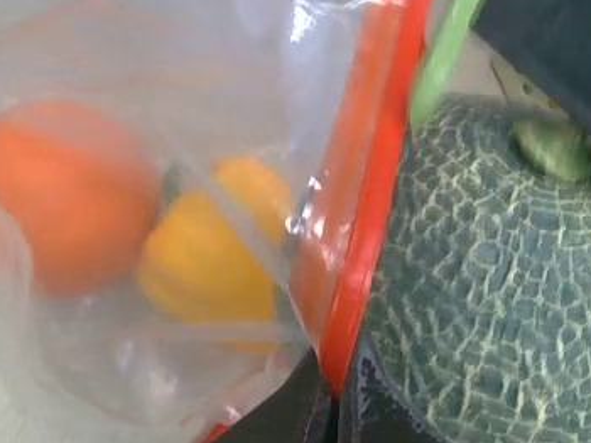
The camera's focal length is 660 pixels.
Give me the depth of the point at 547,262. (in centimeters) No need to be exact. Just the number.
15
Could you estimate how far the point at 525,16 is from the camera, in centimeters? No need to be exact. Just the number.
14
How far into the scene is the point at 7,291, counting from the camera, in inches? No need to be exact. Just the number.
12
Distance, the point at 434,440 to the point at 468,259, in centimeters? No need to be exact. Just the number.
8
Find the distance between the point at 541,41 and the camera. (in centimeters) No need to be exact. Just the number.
14
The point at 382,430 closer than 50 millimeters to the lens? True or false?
False.
